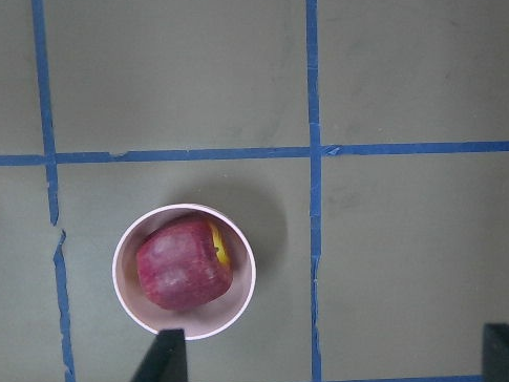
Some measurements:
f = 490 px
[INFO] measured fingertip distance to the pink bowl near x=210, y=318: 29.7cm
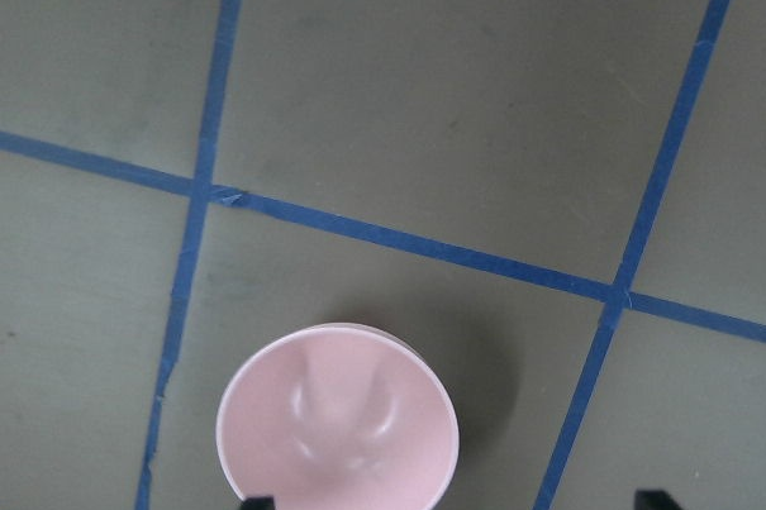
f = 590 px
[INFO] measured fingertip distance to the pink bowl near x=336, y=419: 18.9cm
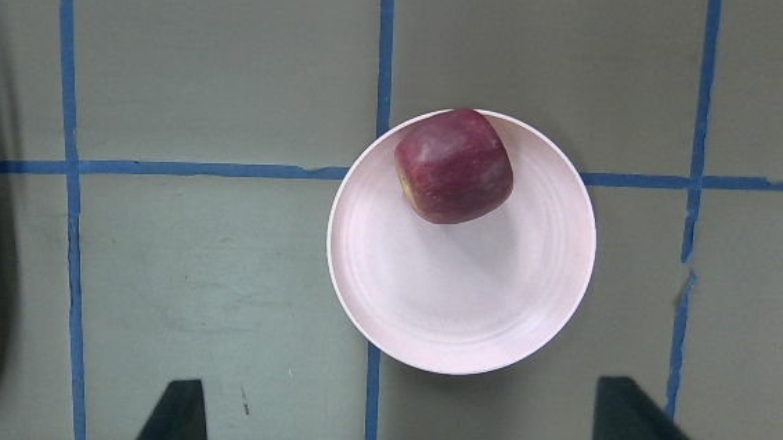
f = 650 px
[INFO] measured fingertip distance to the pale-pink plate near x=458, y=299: 35.2cm
